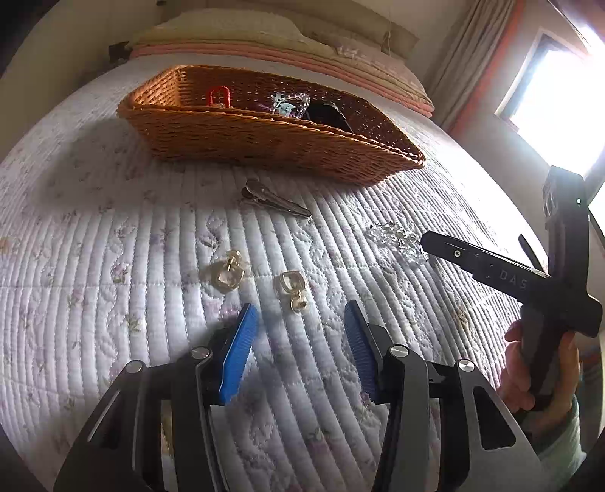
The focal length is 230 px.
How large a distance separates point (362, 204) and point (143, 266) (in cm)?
19.8

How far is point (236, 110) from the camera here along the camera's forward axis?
0.134 meters

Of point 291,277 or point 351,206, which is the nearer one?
point 291,277

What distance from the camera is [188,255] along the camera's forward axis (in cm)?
13.1

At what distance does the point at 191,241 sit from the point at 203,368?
91mm

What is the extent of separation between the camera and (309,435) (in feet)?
0.298

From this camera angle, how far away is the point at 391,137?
0.240m

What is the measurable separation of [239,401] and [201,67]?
13.59 inches

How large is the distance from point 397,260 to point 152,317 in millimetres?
185

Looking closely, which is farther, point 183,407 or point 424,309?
point 424,309

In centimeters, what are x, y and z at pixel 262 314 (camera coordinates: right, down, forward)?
(-2.2, 3.6, 12.6)

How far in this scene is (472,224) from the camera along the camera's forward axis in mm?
311

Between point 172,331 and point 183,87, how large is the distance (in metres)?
0.289

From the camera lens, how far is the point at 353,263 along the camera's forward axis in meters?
0.170

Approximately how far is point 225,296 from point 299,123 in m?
0.127

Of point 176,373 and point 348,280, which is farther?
point 348,280

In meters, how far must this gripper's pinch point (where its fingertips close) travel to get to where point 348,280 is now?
0.046

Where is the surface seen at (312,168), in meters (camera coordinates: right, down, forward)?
(0.009, -0.077, 0.208)

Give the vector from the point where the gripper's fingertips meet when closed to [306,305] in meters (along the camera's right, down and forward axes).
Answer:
(0.003, -0.002, 0.007)

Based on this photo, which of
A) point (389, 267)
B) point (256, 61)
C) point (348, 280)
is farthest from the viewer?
point (256, 61)

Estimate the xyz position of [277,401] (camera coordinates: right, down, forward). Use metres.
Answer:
(-0.013, 0.076, 0.099)

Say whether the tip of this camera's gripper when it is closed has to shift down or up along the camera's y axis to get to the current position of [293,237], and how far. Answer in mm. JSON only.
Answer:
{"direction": "up", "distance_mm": 44}

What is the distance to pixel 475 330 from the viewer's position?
0.558 feet

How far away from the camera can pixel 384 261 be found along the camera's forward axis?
18.3 centimetres

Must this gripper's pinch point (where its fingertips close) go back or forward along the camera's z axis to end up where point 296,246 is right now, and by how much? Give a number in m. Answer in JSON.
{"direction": "forward", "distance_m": 0.031}

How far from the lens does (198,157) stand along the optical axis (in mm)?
176

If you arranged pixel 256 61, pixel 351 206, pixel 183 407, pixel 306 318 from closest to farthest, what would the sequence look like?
pixel 183 407
pixel 306 318
pixel 351 206
pixel 256 61
